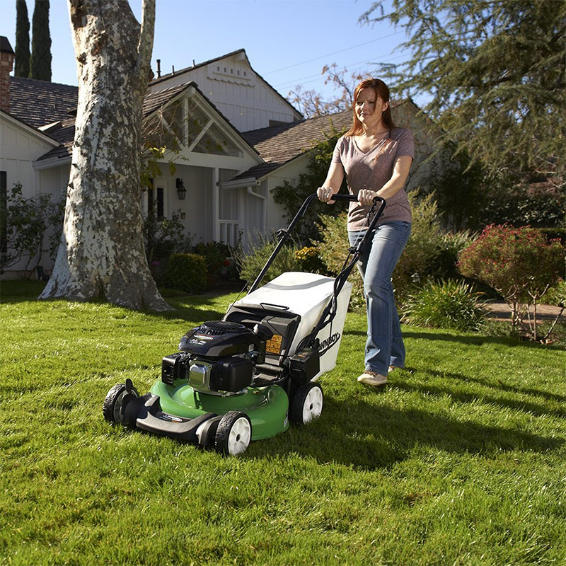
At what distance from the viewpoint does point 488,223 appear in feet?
77.6

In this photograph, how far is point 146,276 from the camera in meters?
8.45

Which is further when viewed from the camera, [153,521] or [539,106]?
[539,106]

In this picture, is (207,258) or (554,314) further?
(207,258)

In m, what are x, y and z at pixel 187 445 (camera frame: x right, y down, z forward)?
(-0.47, 0.80, 3.13)

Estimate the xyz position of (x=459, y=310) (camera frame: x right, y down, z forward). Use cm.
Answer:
(224, 35, 804)

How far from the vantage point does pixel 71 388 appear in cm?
410

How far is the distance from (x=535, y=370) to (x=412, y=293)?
3.96 meters

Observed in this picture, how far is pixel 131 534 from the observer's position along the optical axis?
230 centimetres

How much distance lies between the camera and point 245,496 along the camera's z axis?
2627mm

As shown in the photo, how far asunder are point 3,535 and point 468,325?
648cm

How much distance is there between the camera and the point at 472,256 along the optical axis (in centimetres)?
724

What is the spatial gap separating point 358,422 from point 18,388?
219 cm

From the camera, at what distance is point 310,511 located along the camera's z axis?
2523 mm

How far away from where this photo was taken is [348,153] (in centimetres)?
459

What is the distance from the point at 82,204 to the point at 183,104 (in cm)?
728

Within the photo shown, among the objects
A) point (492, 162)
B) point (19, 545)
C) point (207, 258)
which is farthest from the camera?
point (207, 258)

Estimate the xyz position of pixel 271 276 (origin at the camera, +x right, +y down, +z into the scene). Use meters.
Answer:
(-0.20, -0.10, 10.95)

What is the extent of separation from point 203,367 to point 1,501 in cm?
105

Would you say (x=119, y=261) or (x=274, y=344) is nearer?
(x=274, y=344)

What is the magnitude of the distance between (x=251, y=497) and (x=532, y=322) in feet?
21.7

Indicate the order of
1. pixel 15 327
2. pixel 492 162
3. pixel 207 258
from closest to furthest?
pixel 15 327
pixel 492 162
pixel 207 258

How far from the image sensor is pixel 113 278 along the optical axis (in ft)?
26.9
